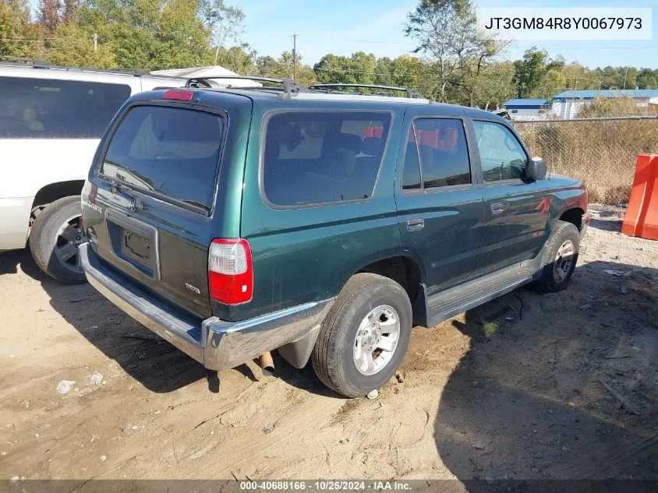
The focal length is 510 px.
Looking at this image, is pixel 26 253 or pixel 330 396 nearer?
pixel 330 396

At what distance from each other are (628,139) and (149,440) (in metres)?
11.6

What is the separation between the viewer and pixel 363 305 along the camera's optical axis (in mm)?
3234

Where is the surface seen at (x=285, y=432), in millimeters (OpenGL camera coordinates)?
(-271, -1165, -3211)

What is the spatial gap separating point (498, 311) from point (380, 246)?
2361 mm

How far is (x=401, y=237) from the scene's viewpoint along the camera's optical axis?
11.1 feet

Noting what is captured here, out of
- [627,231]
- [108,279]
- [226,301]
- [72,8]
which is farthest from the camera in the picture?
[72,8]

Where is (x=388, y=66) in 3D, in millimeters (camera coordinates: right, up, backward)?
(7150, 21591, -61556)

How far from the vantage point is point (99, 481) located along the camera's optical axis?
2772 mm

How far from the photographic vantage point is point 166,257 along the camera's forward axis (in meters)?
2.95

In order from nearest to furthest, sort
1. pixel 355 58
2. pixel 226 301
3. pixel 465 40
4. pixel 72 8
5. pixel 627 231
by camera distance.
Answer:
pixel 226 301 < pixel 627 231 < pixel 465 40 < pixel 72 8 < pixel 355 58

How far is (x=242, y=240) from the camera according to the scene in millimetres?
2623

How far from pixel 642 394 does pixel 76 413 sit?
390cm

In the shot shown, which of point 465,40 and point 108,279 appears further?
point 465,40

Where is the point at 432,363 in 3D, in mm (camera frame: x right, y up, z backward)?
(820, -929, -4078)

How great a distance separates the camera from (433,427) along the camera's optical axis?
3.29m

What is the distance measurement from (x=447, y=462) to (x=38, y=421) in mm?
2548

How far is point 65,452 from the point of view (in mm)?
2990

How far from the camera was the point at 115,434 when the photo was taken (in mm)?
3153

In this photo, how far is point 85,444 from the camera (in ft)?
10.0

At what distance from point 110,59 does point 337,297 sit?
26.5 metres

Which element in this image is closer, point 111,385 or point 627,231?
point 111,385

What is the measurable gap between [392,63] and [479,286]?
205 feet
